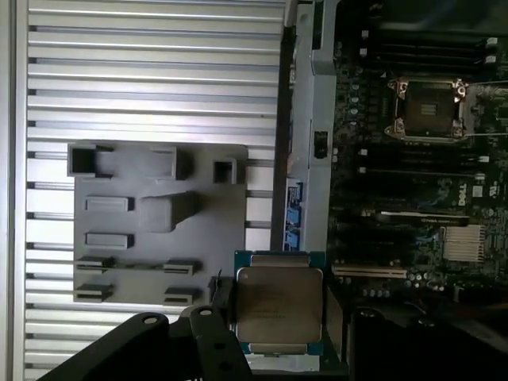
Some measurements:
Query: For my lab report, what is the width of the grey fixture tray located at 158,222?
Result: 21.5 cm
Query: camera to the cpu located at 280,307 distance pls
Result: 15.5 cm
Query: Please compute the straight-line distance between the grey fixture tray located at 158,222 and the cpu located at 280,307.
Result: 14.2 cm
